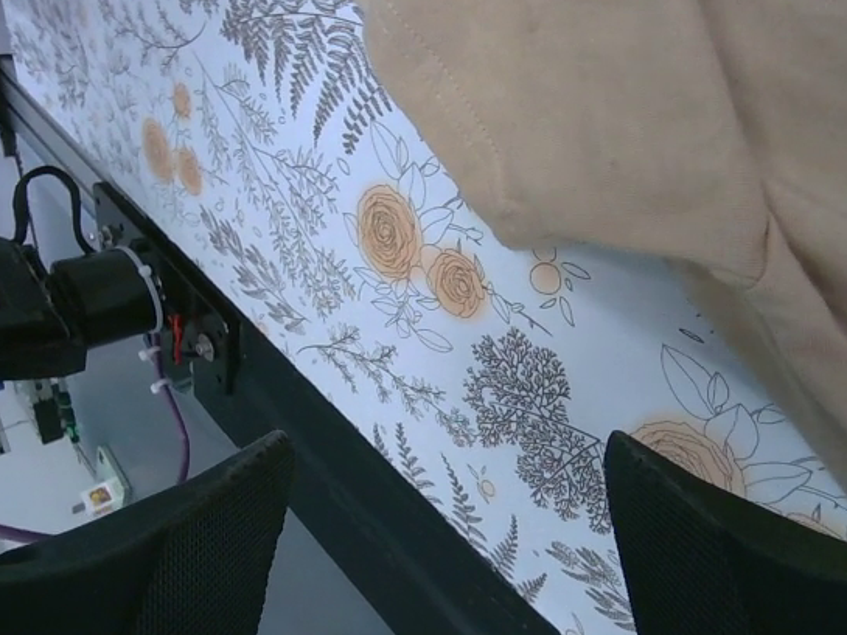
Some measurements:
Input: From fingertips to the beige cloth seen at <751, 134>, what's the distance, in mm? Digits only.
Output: 106
